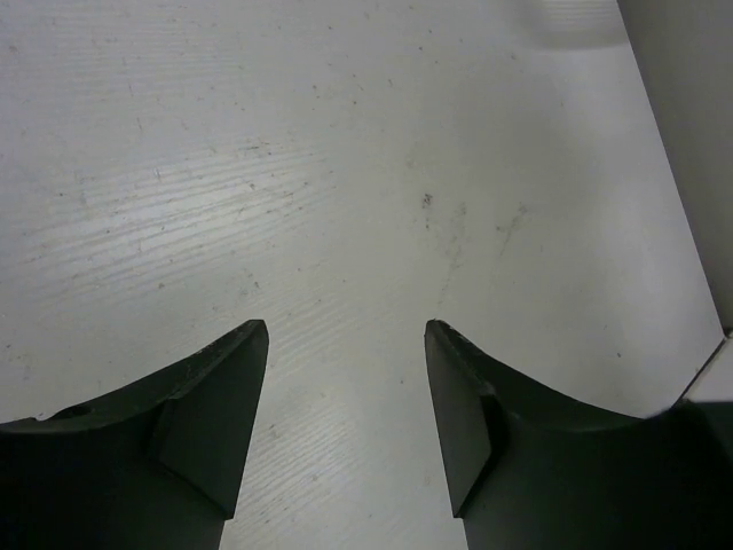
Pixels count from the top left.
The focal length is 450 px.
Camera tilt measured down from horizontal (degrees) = 55
